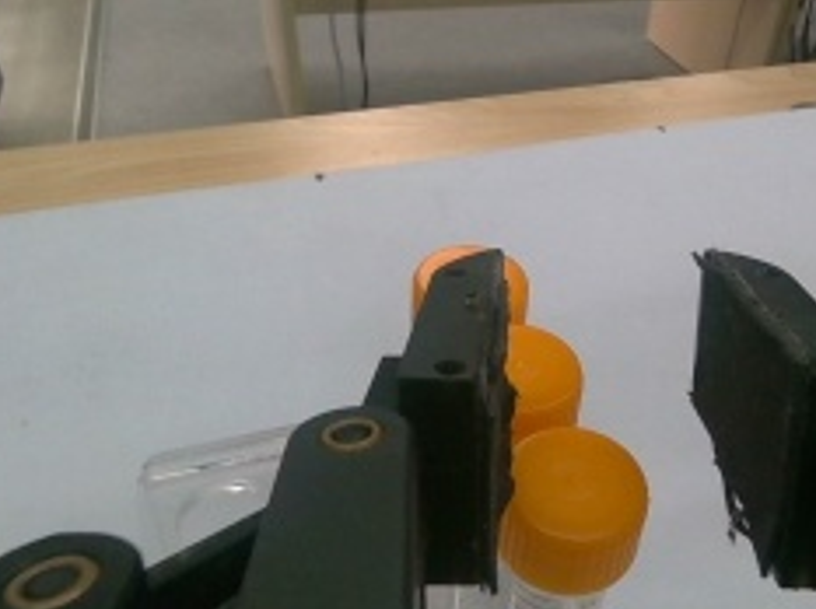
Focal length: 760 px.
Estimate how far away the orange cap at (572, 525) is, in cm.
10.1
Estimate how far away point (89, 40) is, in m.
2.109
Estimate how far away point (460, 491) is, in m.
0.078
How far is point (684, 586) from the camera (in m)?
0.225
